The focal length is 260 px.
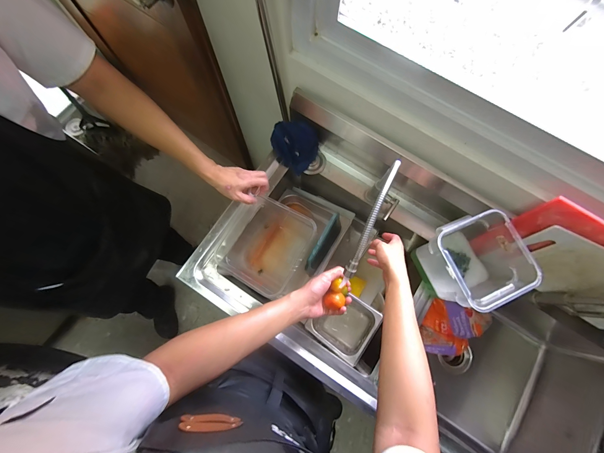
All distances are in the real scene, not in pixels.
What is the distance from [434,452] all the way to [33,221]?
73.2cm

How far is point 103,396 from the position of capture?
0.274 meters

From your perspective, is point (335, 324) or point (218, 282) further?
point (335, 324)

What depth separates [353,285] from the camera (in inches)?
32.96

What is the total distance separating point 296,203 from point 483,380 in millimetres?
908

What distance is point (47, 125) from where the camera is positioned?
1.492 ft

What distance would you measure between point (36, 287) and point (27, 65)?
1.435 ft

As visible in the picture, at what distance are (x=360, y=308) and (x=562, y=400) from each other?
0.634m

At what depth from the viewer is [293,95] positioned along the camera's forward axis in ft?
2.311

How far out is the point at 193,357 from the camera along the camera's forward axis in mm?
392

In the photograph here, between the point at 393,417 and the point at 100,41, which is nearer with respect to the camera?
the point at 393,417

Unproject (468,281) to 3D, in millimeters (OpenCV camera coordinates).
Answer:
(439, 143, 682)

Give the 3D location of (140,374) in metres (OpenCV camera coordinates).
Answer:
(-0.201, 0.185, 0.324)

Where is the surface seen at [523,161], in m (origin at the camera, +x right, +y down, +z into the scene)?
(0.490, -0.144, 0.573)

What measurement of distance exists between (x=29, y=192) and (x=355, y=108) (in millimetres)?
730

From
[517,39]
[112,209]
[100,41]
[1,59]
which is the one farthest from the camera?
[517,39]

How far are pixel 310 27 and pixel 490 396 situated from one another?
48.45 inches

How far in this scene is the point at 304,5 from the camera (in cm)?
53.9

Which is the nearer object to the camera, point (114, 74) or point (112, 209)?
point (114, 74)

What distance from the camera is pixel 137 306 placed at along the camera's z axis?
3.322 ft

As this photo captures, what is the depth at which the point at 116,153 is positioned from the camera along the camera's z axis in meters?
1.617

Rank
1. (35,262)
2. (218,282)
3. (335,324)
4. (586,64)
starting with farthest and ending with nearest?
(586,64) → (335,324) → (218,282) → (35,262)

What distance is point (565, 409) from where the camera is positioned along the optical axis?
0.744m
